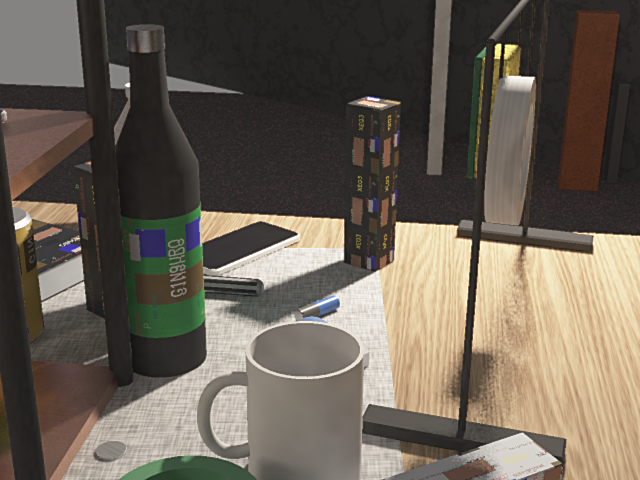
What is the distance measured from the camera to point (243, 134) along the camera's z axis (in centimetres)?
454.9

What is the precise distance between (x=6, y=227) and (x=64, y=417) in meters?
0.24

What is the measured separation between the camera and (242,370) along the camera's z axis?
0.85 meters

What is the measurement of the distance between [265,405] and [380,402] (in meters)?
0.17

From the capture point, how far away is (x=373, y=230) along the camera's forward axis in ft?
3.39

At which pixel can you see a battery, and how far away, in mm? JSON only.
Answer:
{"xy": [318, 308], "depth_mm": 940}

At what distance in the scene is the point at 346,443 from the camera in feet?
2.19

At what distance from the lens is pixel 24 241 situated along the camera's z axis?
0.85 meters

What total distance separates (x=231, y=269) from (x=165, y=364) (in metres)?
0.23

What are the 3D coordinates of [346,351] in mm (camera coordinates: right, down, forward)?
(20, 83, 701)

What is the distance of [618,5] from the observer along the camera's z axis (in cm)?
377.3

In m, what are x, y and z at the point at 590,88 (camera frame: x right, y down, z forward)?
(1.050, -0.588, 3.658)

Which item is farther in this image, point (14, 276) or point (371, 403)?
point (371, 403)

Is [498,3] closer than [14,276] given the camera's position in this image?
No

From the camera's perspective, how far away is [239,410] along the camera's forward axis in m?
0.79

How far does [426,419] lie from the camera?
756mm

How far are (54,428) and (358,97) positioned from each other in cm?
416.1

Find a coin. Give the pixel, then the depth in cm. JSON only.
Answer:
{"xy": [110, 450], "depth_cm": 73.1}

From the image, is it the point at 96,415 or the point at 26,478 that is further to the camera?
the point at 96,415
